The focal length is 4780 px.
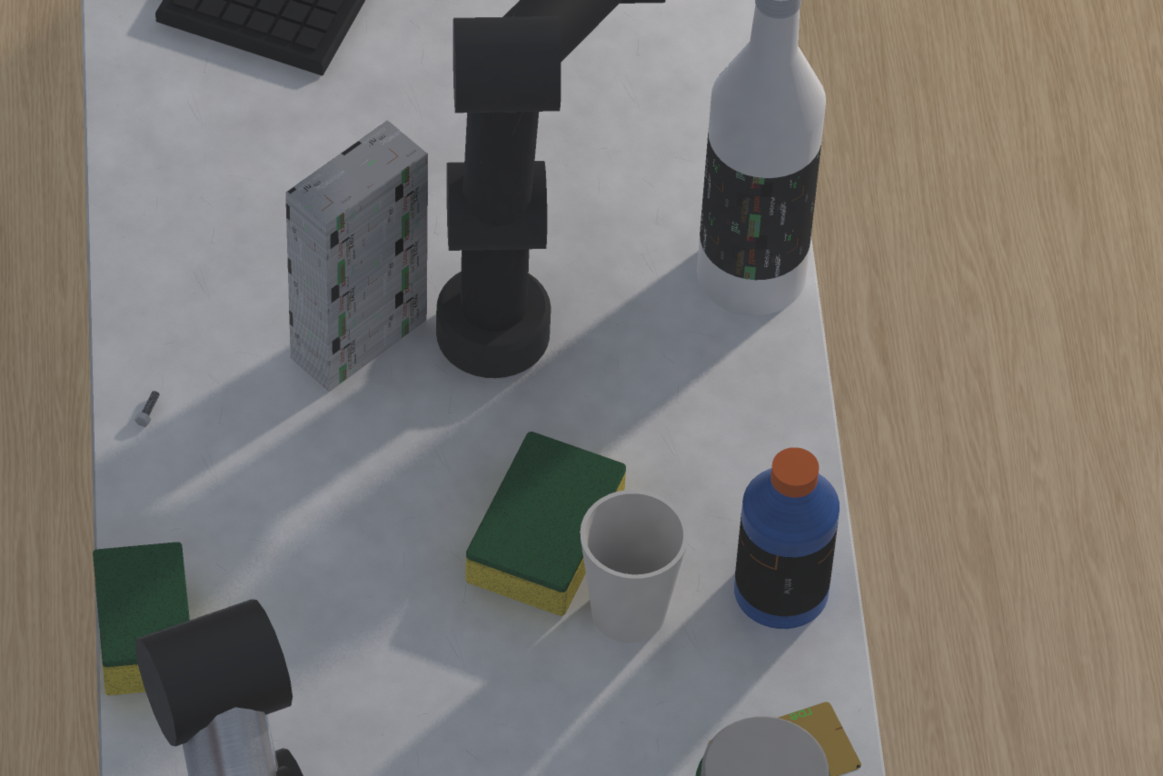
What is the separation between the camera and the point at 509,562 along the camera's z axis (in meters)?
3.109

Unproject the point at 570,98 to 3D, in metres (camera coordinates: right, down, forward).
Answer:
(-0.008, -0.205, 3.389)

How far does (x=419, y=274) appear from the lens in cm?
321.9

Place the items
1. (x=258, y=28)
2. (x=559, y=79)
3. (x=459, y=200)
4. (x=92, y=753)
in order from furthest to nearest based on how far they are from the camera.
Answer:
(x=92, y=753) → (x=258, y=28) → (x=459, y=200) → (x=559, y=79)

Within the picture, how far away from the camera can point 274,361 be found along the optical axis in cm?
324.3

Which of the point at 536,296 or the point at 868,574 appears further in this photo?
the point at 868,574

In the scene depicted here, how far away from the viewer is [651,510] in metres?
3.085

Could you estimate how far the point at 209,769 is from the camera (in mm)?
2782

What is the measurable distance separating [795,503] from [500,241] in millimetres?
270

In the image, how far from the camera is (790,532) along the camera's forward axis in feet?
9.990

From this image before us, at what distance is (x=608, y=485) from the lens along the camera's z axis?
3.148 meters

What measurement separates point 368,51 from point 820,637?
58.3cm

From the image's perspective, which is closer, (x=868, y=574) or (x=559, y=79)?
(x=559, y=79)

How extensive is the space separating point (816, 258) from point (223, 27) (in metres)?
1.165

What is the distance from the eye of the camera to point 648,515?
309.0cm

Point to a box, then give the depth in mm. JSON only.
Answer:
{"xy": [357, 254], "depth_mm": 3138}

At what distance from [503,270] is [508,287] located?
0.020m

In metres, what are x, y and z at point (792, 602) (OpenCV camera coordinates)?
(0.137, 0.140, 3.102)
